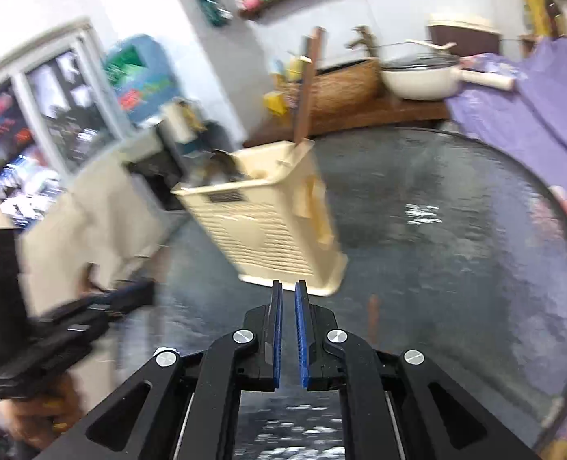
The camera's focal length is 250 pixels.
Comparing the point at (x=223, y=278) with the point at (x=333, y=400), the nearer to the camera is the point at (x=333, y=400).
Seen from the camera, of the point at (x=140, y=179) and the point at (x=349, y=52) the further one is the point at (x=140, y=179).
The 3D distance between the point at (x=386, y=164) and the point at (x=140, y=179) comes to 1.109 m.
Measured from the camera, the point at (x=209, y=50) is 0.791 m away.
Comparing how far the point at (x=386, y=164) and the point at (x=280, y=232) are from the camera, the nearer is the point at (x=280, y=232).
